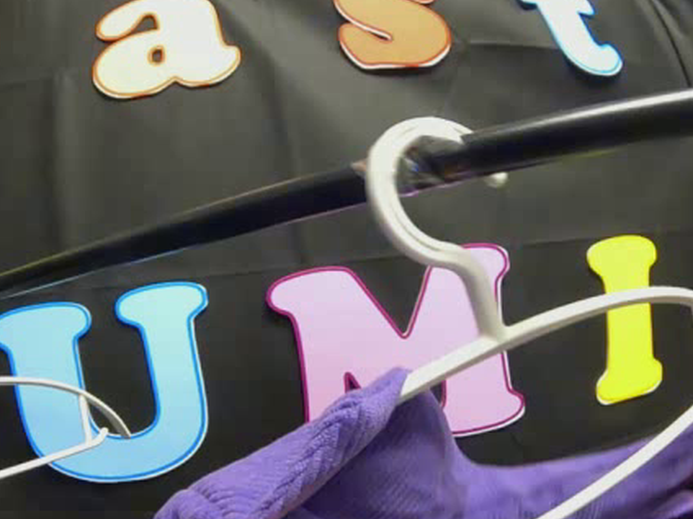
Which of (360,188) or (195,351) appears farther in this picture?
(195,351)

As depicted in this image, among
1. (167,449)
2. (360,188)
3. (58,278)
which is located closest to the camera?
(360,188)

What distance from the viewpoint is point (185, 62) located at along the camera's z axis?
2.476 ft

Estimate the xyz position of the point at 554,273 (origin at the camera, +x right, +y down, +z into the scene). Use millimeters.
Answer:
(323, 18, 761)

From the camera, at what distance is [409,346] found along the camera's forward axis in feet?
2.293

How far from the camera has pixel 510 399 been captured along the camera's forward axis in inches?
27.92

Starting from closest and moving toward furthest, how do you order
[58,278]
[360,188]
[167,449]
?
[360,188], [58,278], [167,449]

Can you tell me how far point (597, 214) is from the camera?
79.3 cm

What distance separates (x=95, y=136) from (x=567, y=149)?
28.38 inches

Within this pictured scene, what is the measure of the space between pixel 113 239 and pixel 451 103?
0.690 meters

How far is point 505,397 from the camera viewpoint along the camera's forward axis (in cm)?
70.8

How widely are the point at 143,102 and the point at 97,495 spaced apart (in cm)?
68.8

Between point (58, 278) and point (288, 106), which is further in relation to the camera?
point (288, 106)

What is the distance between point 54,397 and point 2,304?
0.179 meters

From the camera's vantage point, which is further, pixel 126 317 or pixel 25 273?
pixel 126 317

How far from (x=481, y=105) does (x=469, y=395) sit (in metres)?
0.513

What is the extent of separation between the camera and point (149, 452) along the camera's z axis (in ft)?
2.119

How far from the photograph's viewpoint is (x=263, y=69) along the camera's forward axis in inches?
30.34

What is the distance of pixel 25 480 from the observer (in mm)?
609

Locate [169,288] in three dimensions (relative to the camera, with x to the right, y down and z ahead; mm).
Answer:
(-241, 44, 683)

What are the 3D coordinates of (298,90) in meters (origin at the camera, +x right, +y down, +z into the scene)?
(-0.063, -0.298, 0.773)

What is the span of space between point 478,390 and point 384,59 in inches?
23.32

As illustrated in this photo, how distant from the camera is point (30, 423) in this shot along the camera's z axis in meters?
0.624
